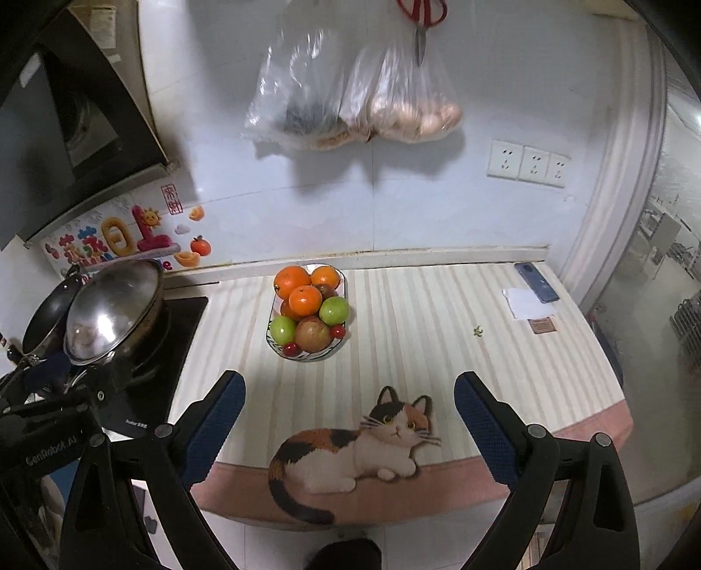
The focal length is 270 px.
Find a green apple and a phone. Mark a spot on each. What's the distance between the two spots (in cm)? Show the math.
Green apple: at (334, 309), depth: about 50.3 cm
Phone: at (536, 282), depth: about 61.4 cm
Difference across the image: about 54.9 cm
Depth difference = 61.4 - 50.3 = 11.1 cm
Total distance = sqrt(difference across the image^2 + depth difference^2) = sqrt(54.9^2 + 11.1^2) = 56.0 cm
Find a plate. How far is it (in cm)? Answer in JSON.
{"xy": [305, 357], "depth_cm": 49.2}
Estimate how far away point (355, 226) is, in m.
0.618
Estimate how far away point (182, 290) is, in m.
0.678
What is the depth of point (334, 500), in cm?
32.4
